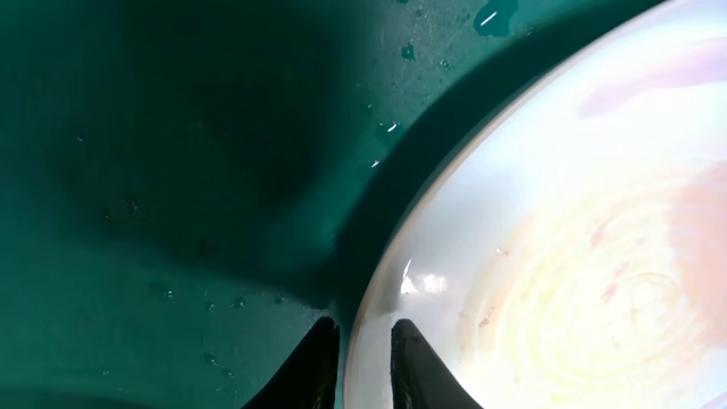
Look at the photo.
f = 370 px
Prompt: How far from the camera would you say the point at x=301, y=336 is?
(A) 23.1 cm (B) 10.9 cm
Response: B

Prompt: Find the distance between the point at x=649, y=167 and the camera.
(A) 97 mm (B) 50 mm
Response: A

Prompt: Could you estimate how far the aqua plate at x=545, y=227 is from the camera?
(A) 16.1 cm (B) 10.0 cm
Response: B

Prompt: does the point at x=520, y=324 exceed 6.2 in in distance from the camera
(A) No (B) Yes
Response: A

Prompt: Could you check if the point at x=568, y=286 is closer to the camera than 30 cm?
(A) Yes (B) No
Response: A

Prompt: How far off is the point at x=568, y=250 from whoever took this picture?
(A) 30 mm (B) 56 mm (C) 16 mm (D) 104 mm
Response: D

